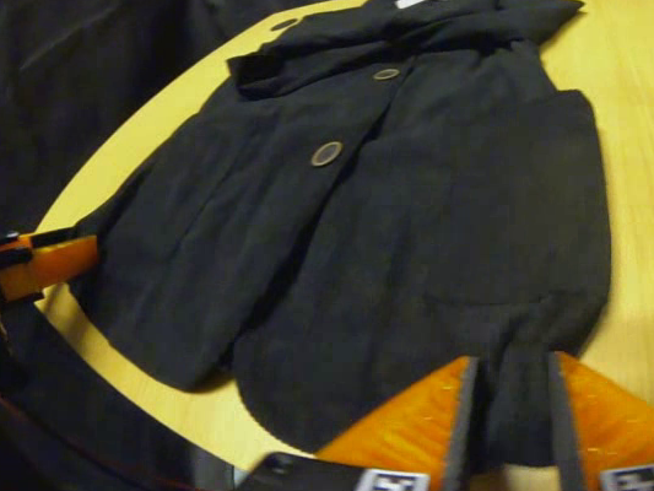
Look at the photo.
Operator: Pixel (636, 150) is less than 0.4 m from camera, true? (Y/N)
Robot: Y
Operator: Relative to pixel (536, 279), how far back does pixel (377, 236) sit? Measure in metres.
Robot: Roughly 0.054 m
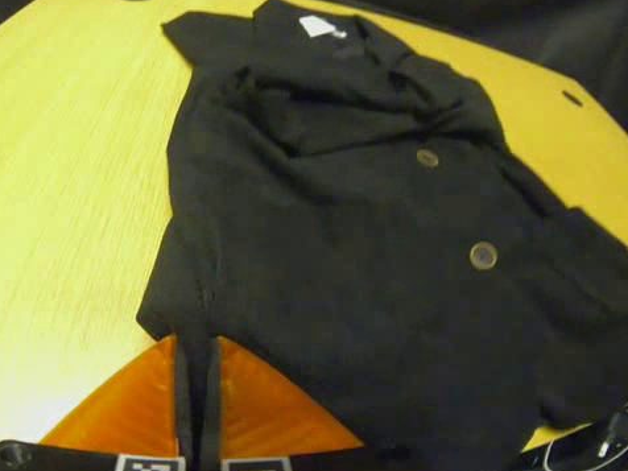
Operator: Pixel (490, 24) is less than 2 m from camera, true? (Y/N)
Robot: Y
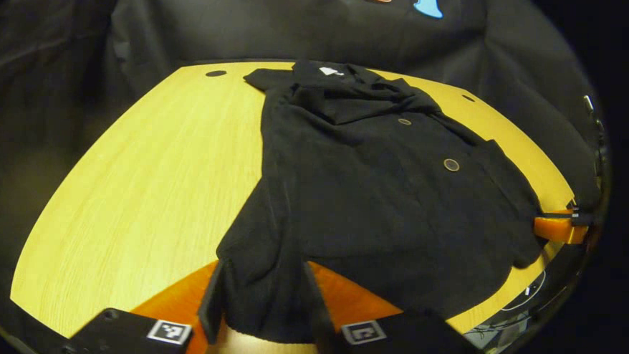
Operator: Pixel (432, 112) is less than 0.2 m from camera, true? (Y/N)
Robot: N
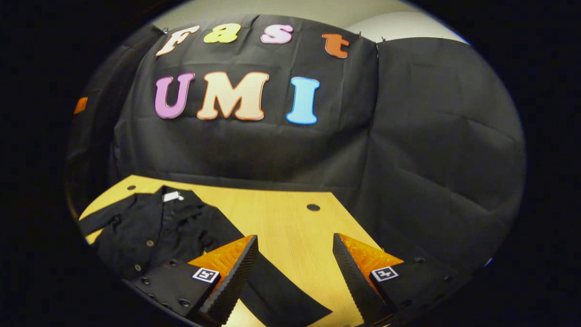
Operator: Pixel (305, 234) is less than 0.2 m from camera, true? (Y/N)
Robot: N
